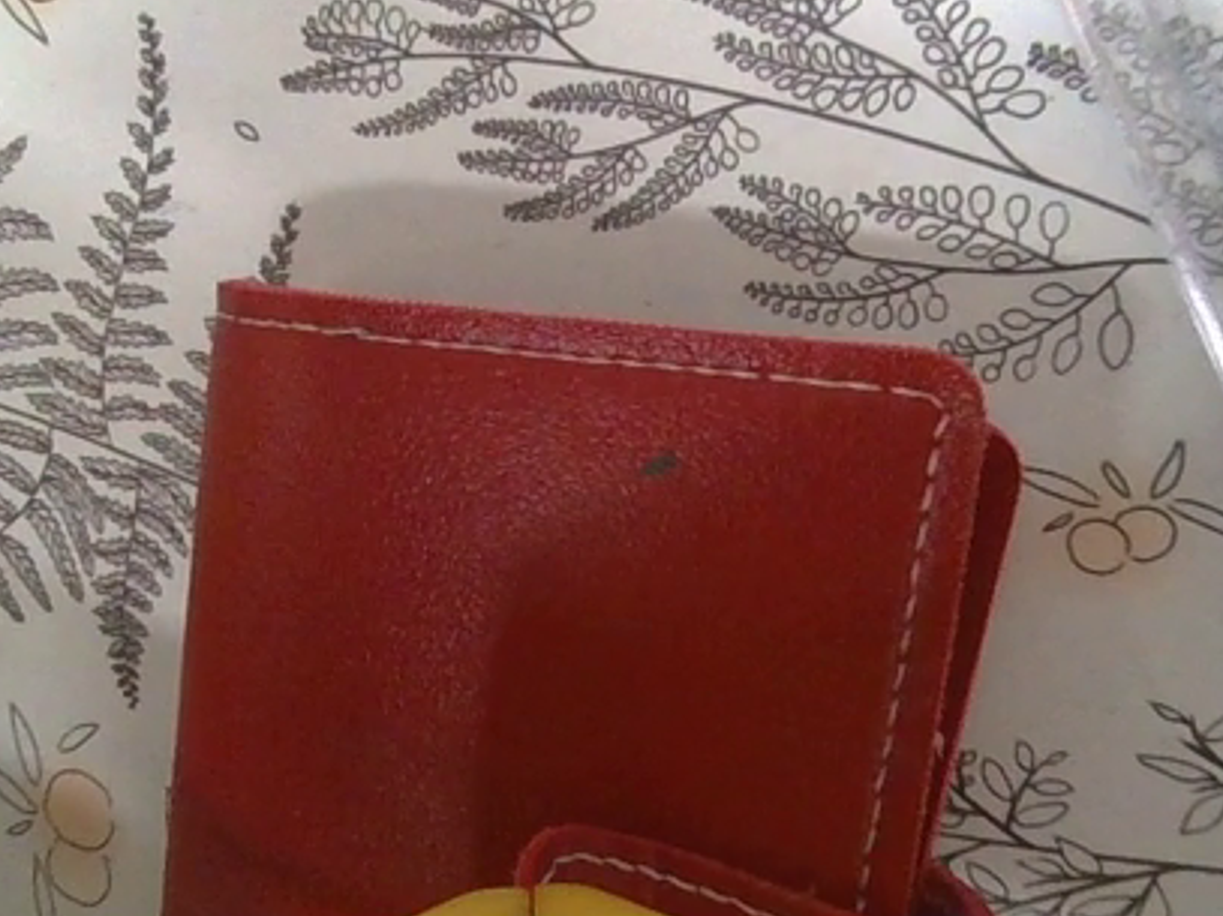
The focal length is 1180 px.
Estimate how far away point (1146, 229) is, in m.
0.100
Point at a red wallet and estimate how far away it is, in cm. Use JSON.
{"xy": [584, 602], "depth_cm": 9.8}
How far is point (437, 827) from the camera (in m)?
0.106
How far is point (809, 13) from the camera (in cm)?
10.7
